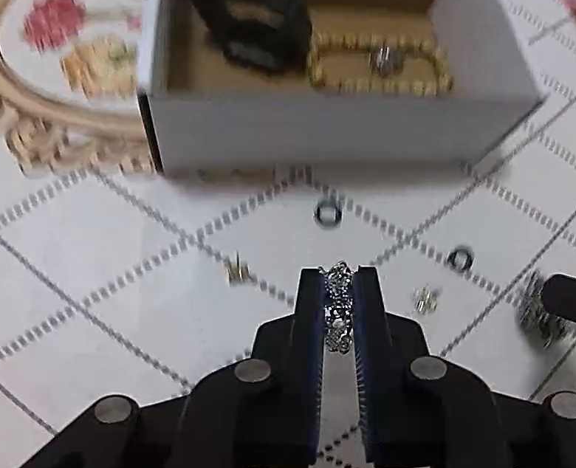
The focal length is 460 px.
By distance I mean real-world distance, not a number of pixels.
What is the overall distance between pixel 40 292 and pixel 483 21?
0.266 metres

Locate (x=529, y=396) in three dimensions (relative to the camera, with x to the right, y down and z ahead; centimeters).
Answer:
(12.5, 9.2, 20.8)

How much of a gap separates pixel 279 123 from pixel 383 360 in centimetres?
11.7

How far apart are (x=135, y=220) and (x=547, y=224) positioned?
0.229 meters

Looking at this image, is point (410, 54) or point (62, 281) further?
point (410, 54)

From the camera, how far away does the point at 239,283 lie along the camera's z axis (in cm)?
20.5

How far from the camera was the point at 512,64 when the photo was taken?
7.70 inches

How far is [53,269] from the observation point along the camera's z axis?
0.192 meters

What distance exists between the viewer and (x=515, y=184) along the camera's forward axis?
0.244m

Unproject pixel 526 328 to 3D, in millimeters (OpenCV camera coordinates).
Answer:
(127, 56, 219)

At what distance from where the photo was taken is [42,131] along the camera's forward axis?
208mm

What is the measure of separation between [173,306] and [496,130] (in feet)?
0.575

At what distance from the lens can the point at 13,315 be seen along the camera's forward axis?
18.2 centimetres

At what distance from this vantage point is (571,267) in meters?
0.234

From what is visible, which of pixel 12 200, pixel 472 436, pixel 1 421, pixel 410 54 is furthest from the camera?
pixel 410 54

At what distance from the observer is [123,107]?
219mm

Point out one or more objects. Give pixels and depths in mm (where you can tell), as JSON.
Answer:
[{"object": "black watch", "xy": [250, 20], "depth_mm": 207}, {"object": "open white box", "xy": [331, 122], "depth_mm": 181}, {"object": "beaded bracelet", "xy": [378, 68]}, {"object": "thin silver chain", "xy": [337, 311]}]

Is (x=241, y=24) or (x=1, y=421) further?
(x=241, y=24)
